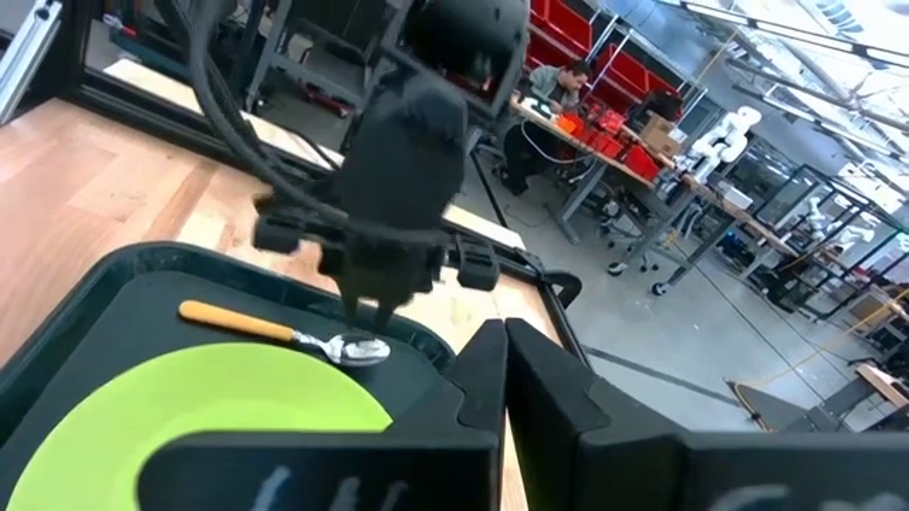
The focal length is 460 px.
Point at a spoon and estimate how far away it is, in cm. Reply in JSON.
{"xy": [355, 349], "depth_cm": 44.9}
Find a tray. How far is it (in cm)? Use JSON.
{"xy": [111, 327], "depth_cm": 34.3}
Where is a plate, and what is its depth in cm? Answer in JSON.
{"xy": [232, 385], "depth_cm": 34.0}
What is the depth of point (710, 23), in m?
4.454
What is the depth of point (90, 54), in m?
0.522
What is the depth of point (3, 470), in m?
0.251
